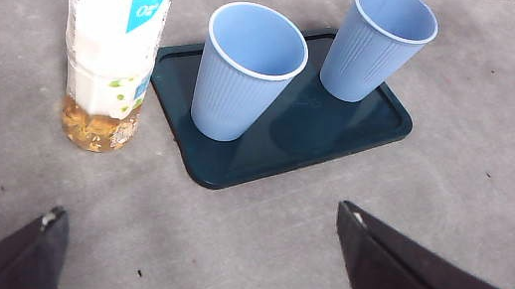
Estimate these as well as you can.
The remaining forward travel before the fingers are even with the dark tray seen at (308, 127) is 0.314 m.
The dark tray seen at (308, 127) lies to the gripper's right.
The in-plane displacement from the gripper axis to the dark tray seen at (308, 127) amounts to 0.104 m right and 0.106 m down.
